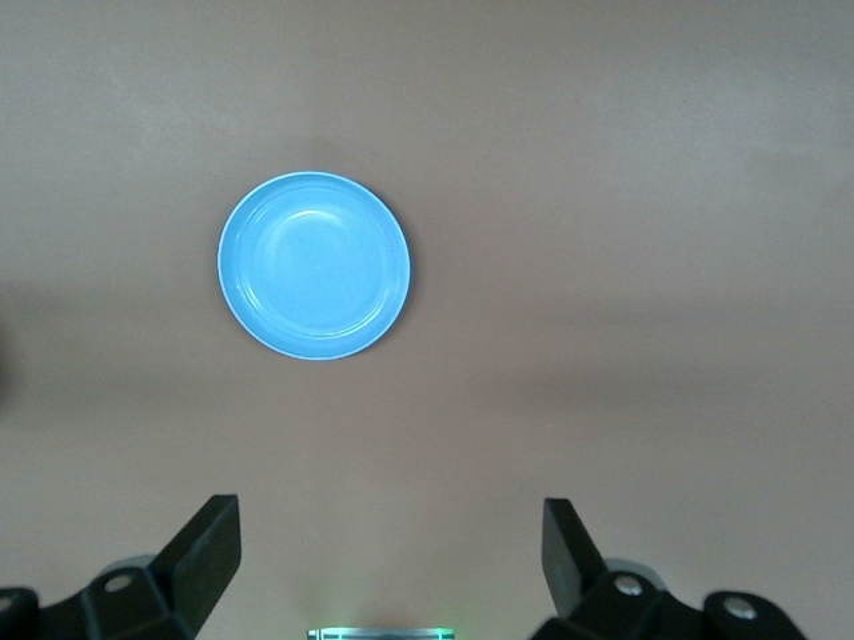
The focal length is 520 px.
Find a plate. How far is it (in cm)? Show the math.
Location: (312, 247)
Opposite edges: (218, 266), (408, 266)
Size in pixels = 408 − 218 = 190 px
Real size ≈ 19.7 cm
Distance from the camera = focal length × real size / size in pixels = 520 × 19.7 / 190 = 53.9 cm
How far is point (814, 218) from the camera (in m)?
0.561
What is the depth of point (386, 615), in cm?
67.2
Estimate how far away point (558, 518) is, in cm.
13.3
